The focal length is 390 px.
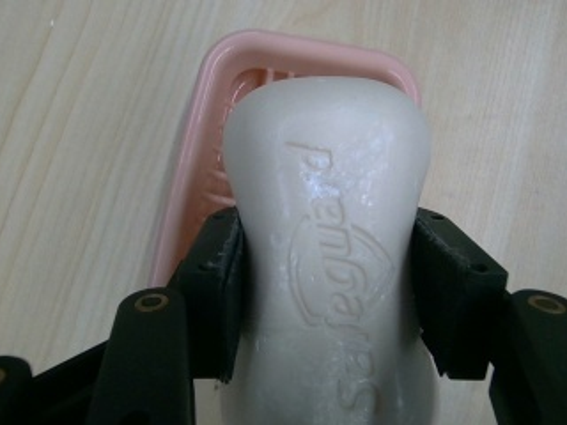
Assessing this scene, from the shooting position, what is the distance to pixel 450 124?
0.565ft

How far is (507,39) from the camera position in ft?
0.573

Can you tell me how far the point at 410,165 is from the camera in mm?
77

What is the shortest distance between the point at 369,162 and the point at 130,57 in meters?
0.155

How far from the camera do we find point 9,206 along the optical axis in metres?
0.179

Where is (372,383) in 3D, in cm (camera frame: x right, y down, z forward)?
(1.6, 3.1, 6.8)

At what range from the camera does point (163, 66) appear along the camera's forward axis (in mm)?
182

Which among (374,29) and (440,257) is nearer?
(440,257)

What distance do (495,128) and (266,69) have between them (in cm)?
10.6

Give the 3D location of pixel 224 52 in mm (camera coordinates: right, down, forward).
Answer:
(-23, -61, 147)

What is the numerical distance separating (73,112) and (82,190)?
0.124 ft

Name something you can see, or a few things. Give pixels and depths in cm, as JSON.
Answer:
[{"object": "white embossed soap bar", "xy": [332, 248], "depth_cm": 7.1}]

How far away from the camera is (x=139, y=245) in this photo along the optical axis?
0.174 m

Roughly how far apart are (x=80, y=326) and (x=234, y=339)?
0.127 meters

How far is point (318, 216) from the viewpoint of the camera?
0.237 ft

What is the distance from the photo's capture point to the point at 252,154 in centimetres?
7.6

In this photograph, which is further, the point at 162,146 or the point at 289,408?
the point at 162,146
